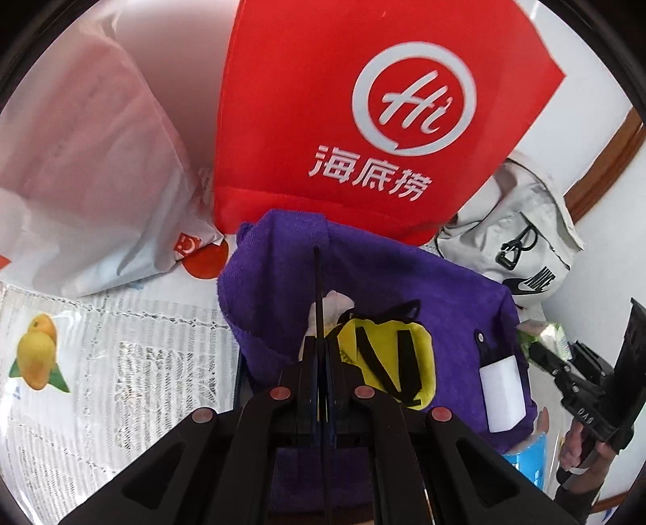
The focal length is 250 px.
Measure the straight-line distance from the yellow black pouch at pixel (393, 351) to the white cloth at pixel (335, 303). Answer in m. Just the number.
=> 0.060
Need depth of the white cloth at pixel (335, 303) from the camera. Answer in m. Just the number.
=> 0.177
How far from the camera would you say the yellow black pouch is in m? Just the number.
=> 0.181
